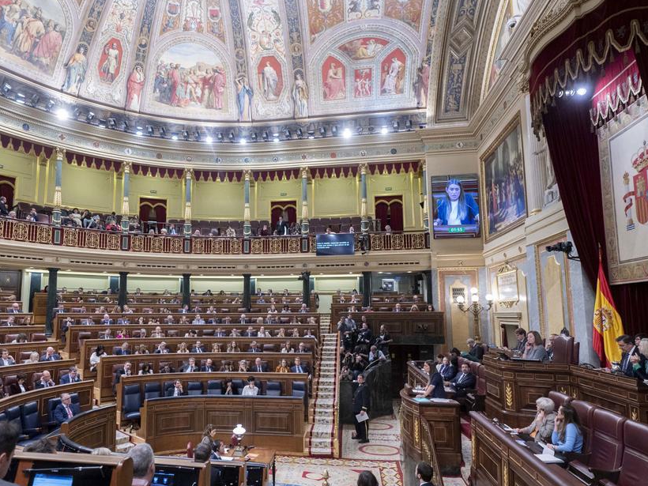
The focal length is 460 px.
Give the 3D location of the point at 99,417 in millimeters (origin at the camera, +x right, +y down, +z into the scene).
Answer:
(-3663, 2850, 6924)

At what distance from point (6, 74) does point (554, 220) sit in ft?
55.2

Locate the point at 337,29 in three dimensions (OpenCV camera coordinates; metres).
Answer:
(0.45, -8.65, 19.31)

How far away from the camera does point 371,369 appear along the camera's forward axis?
37.9 ft

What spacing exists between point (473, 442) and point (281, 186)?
17795mm

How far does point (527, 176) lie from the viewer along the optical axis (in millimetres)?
11571

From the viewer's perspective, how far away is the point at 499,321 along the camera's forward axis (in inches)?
554

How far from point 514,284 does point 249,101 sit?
13264mm

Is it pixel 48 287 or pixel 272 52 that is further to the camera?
pixel 272 52

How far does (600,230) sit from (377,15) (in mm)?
14118

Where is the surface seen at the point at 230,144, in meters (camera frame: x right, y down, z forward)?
(-4.14, -4.27, 19.74)

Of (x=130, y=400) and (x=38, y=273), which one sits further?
(x=38, y=273)

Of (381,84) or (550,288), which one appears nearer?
(550,288)

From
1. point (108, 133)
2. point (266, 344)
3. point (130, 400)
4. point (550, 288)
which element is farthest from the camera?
point (108, 133)

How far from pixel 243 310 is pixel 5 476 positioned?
47.8 feet

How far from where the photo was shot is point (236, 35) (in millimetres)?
19236

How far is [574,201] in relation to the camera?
838cm

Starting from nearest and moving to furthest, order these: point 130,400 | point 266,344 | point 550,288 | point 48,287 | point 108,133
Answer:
point 130,400, point 550,288, point 266,344, point 48,287, point 108,133

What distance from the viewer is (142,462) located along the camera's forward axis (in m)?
2.72

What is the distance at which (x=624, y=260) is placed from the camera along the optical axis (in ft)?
25.2

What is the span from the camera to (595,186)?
8.23 m

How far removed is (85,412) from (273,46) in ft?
55.7

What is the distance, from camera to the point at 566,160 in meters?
8.48
